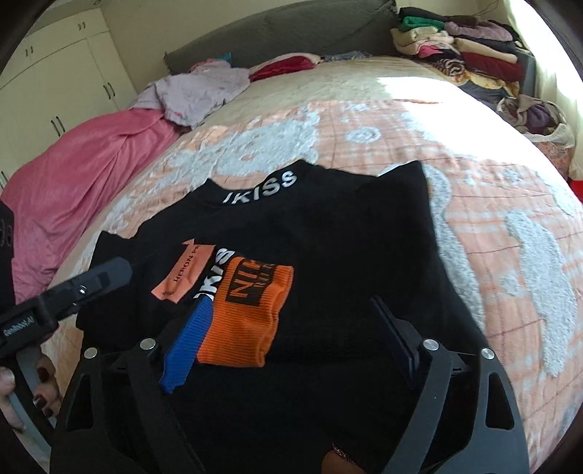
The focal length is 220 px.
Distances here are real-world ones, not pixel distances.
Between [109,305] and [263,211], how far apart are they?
0.21m

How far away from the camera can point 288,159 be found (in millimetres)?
324

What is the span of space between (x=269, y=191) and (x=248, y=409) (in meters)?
0.21

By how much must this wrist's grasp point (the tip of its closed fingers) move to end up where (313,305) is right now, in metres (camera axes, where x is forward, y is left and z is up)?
(0.026, -0.016, -0.011)

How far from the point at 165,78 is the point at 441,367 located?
114.7 cm

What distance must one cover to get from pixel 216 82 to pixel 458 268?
139.7 centimetres

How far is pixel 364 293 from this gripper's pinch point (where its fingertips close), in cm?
5.4

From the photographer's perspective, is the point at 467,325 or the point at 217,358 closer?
the point at 467,325

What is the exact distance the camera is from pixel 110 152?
47.4 centimetres

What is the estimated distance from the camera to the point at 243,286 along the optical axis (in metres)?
0.17

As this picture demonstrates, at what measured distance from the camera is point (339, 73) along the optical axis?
774mm

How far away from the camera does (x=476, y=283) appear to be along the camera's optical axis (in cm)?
12.7

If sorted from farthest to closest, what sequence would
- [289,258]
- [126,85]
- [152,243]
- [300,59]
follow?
[126,85] → [300,59] → [152,243] → [289,258]

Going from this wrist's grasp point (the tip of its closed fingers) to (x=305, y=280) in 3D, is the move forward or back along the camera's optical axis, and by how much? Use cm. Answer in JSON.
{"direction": "forward", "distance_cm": 4.1}

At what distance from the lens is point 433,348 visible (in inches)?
2.51

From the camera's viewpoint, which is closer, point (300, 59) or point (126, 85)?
point (300, 59)

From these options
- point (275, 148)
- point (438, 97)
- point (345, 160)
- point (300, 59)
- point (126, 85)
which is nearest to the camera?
point (345, 160)

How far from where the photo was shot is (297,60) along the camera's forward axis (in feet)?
3.52

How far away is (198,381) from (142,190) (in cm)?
47.0

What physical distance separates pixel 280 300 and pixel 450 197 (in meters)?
0.20

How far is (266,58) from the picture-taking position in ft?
4.60

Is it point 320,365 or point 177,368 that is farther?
point 320,365

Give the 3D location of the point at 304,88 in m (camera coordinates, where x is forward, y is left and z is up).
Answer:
(0.668, -0.054, 0.537)

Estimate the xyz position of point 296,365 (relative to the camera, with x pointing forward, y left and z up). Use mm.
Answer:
(129, -4, -82)

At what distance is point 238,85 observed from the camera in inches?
41.11

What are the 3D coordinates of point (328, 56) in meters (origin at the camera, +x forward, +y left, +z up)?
(1.230, -0.285, 1.355)

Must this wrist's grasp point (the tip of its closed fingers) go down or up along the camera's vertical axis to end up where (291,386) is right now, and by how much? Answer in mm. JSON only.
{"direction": "down", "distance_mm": 57}
